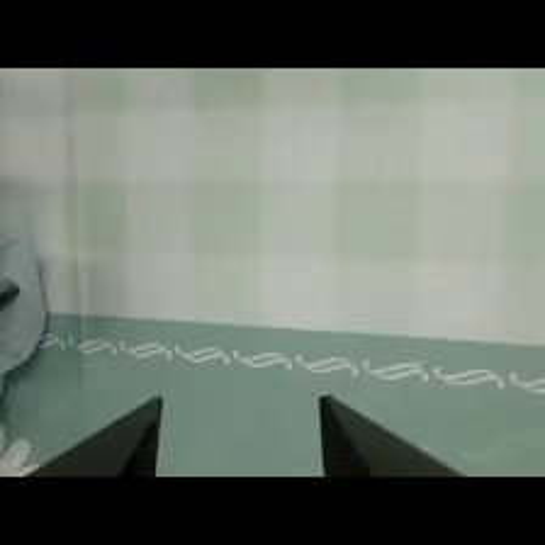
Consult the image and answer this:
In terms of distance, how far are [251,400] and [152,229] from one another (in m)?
0.115

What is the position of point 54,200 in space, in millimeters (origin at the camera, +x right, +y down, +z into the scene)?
(-111, -63, 342)

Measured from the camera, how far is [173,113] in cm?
31.3

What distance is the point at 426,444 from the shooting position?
29.5 cm

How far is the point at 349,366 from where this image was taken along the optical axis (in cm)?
30.2

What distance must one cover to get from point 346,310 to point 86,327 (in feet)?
0.526

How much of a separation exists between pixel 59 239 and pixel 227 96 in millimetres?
134

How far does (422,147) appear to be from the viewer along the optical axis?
280 mm

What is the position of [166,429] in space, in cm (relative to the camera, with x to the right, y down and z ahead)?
(-4.3, 7.7, 34.0)

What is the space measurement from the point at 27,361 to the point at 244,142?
0.647ft

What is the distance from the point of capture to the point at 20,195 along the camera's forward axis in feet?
1.141

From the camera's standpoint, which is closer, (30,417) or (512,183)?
(512,183)

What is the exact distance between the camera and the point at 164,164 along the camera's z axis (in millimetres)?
319

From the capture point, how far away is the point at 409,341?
0.292 meters

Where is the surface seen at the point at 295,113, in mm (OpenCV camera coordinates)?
(31, -101, 295)

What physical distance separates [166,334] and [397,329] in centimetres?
13.2

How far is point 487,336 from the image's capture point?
0.280 meters

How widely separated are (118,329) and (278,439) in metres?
0.117

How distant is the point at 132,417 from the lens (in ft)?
0.564
